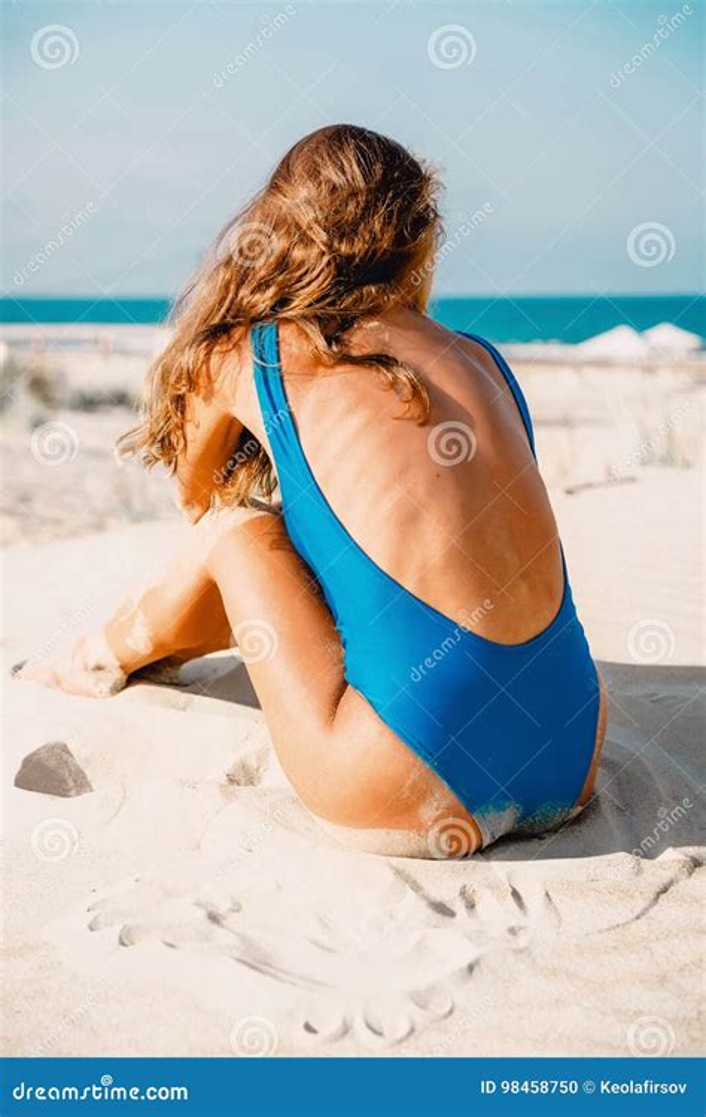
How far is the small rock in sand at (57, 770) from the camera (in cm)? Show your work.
Edge pixels: (13, 782), (90, 782)
True span ≈ 20.2 cm
Apparent span = 90 - 13 = 77 px
Focal length ≈ 1220 px
Depth = focal length × true span / apparent span = 1220 × 20.2 / 77 = 320.1 cm
